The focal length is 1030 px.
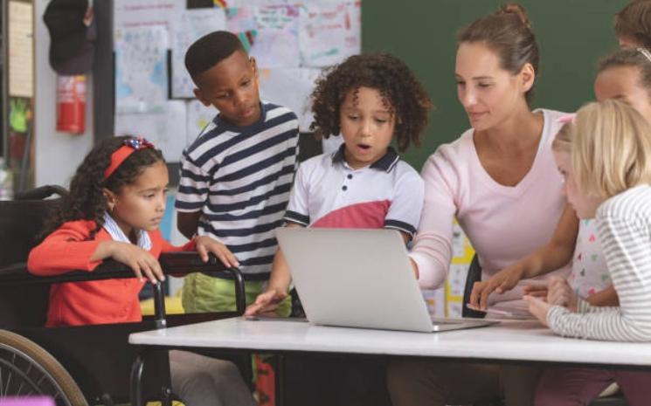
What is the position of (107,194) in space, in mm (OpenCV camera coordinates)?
(-518, -21, 2432)

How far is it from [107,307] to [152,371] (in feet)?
1.53

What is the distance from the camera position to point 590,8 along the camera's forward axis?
11.1 ft

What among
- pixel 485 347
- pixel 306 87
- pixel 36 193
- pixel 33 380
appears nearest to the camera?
pixel 485 347

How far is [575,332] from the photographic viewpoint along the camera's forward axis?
1.67m

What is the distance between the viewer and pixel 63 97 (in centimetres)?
414

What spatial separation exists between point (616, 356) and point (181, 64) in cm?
284

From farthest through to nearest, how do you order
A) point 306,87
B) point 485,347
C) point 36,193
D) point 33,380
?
point 306,87, point 36,193, point 33,380, point 485,347

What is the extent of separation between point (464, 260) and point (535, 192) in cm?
136

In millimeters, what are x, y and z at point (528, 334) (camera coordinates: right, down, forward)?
(342, 223, 1730)

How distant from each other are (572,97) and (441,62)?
0.47 metres

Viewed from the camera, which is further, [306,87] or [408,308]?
[306,87]

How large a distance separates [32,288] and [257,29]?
1777 mm

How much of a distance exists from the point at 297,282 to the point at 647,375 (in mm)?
636

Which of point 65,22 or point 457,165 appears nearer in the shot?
point 457,165

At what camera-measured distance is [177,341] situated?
1.75m

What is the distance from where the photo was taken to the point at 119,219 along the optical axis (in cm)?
246

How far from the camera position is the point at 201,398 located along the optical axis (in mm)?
2215

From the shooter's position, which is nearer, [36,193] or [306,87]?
[36,193]

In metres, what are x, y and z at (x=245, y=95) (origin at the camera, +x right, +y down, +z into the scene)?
(-0.20, -0.27, 2.56)

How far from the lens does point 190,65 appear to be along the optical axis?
2646 millimetres

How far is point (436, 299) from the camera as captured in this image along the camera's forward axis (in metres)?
3.62

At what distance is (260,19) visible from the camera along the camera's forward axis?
389cm
